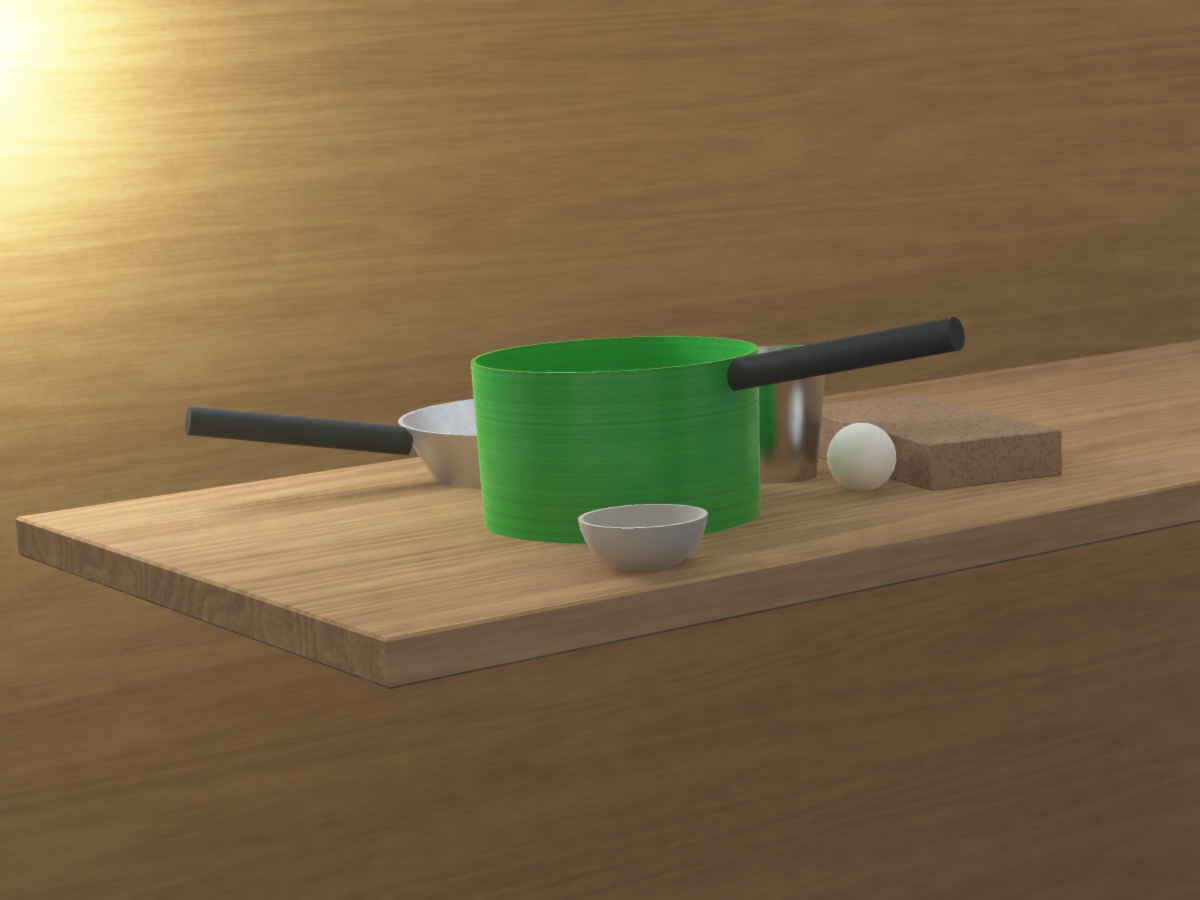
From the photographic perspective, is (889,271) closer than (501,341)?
No

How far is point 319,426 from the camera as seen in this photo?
191.0 cm

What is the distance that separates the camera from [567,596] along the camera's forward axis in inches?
59.61

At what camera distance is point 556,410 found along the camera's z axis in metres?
1.664

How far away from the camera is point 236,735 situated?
2239mm

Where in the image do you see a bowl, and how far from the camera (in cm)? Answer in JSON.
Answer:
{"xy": [643, 535], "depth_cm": 154.6}

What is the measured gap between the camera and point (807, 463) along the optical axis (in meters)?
1.870

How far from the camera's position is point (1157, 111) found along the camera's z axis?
9.219 ft

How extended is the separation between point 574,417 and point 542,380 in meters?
0.033

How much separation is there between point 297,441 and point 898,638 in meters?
0.962

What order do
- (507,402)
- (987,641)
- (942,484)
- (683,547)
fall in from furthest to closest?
(987,641) → (942,484) → (507,402) → (683,547)

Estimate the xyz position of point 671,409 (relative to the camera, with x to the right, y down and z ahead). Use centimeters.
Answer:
(4.7, -2.7, 166.2)

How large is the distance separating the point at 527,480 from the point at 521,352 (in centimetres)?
16.1

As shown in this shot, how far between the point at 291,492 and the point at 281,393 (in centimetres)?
30.9

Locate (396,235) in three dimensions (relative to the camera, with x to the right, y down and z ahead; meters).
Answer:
(-0.184, -0.194, 2.279)

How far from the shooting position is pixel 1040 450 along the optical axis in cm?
183.3

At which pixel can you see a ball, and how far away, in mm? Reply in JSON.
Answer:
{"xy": [861, 457], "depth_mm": 1790}

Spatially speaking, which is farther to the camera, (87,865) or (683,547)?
(87,865)

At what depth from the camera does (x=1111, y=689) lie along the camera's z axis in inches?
112.69
